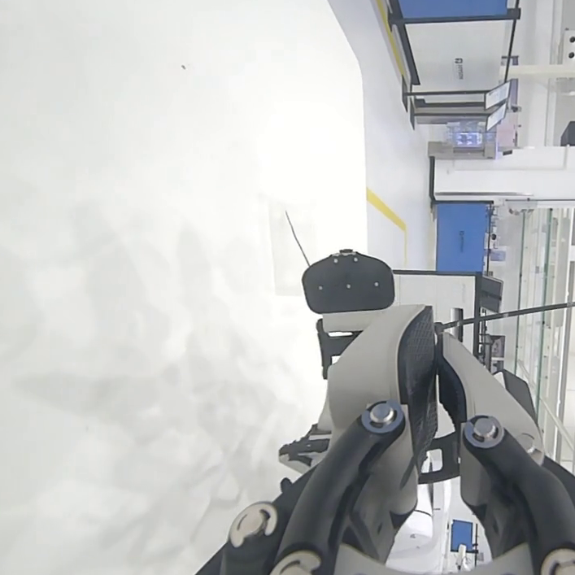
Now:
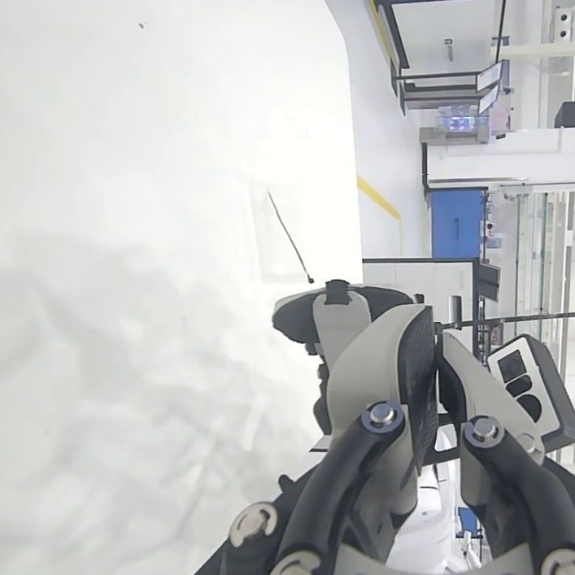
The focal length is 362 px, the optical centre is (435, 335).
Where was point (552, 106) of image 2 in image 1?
[559, 124]
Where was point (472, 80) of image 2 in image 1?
[481, 98]
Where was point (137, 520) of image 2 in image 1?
[150, 520]
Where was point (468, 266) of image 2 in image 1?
[470, 279]
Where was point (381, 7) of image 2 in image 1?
[394, 27]
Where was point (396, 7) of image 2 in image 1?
[409, 27]
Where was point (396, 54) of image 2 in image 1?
[408, 71]
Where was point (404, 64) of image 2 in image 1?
[415, 81]
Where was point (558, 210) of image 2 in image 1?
[562, 225]
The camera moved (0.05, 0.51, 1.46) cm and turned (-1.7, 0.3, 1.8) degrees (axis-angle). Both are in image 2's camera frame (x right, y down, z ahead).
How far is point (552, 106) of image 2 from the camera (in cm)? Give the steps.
Same point in image 1: (559, 124)
Lens distortion: small
Without the rotation = (559, 124) rotated by (1.7, -0.3, -1.8) degrees = (552, 106)
Parallax in x = 552 - 552 = 0 px, too small to triangulate
Depth by eye ≈ 427.1 cm
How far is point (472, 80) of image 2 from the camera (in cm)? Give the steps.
Same point in image 1: (481, 98)
Lens distortion: small
Without the rotation = (481, 98) rotated by (1.7, -0.3, -1.8) degrees = (472, 81)
Parallax in y = 81 - 80 = 1 px, too small to triangulate
Depth by eye ≈ 316.7 cm
